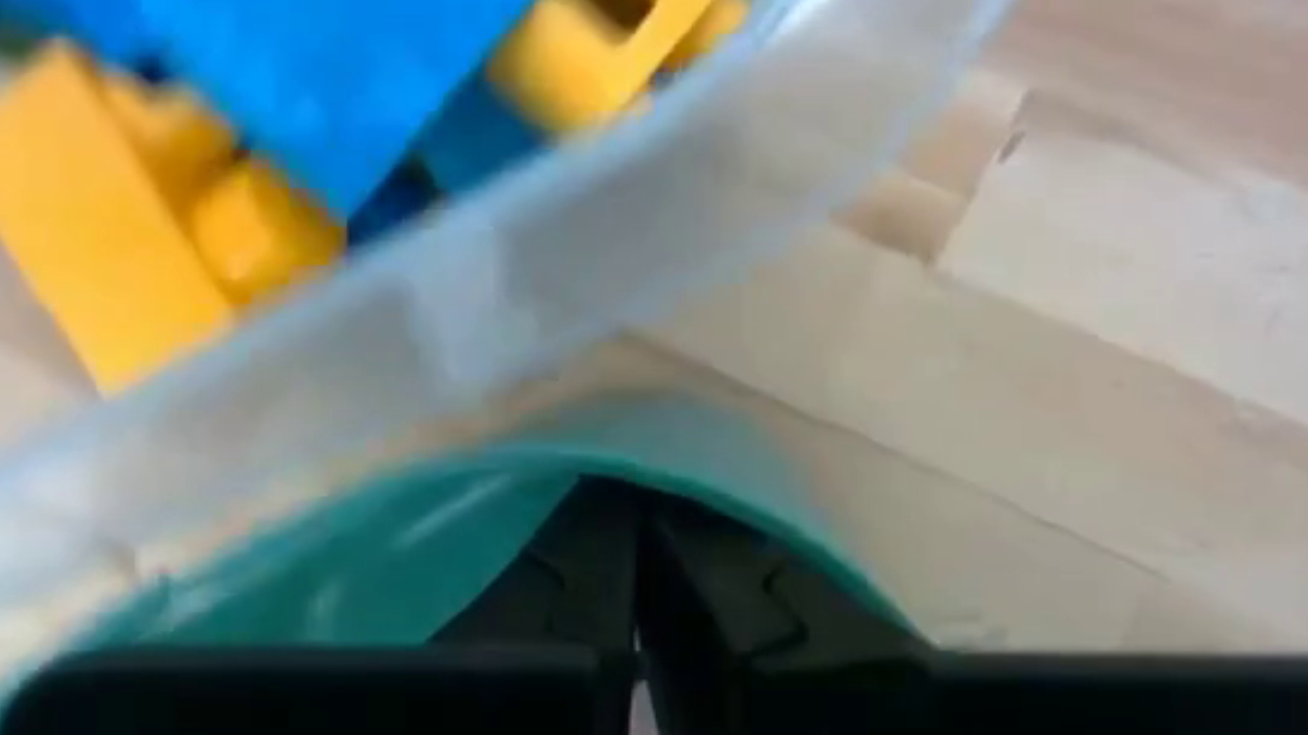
Question: In this picture, how far from the camera is the yellow brick at pixel (42,155)? Report lengths in m.
Answer: Maybe 0.157 m.

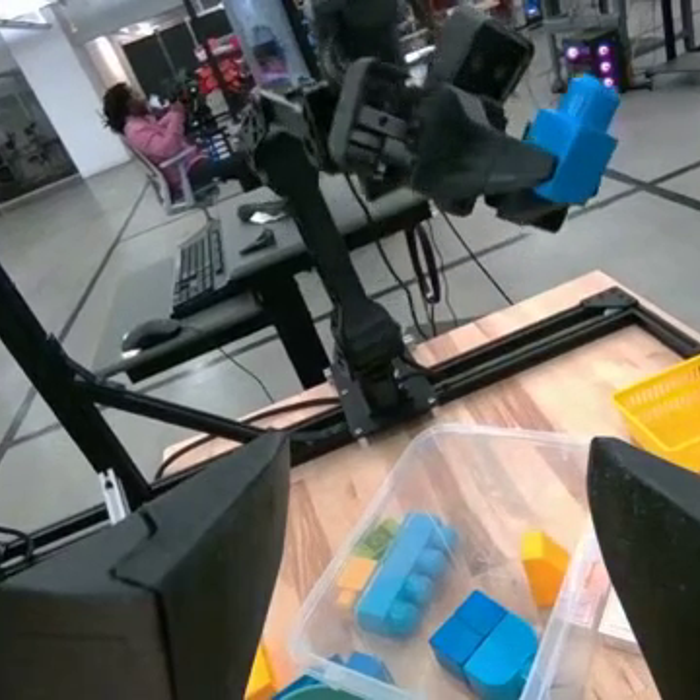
Question: In this picture, how far from the camera is the blue brick at pixel (395,595)? Report lengths in m.
Answer: Maybe 0.595 m.

